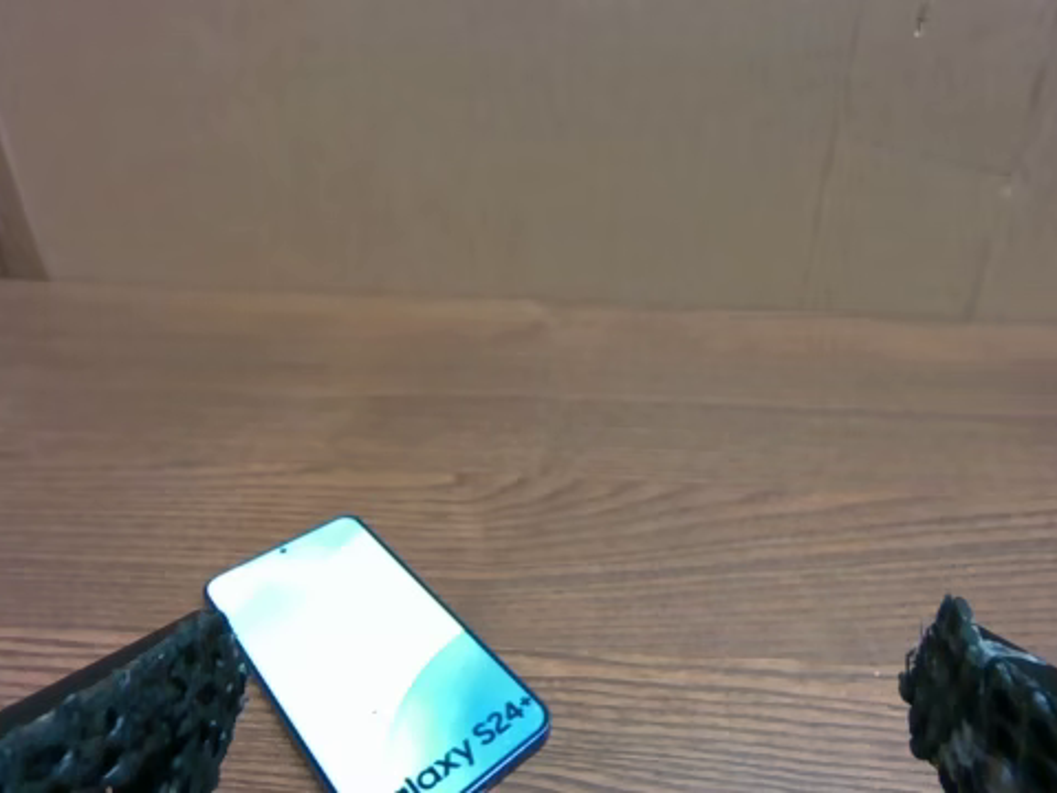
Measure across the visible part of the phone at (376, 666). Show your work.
True span: about 7.2 cm
Opposite edges: (287, 723), (454, 617)
Span in pixels = sqrt((454 - 287)^2 + (723 - 617)^2) = 198 px
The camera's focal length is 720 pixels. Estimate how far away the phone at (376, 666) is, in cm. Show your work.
Depth = focal length * true span / span in pixels = 720 * 7.2 / 198 = 26.2 cm
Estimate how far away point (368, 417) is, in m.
0.452
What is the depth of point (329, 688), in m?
0.270
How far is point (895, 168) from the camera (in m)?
0.559
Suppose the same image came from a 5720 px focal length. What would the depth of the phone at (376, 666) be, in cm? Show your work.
Depth = focal length * true span / span in pixels = 5720 * 7.2 / 198 = 208.0 cm
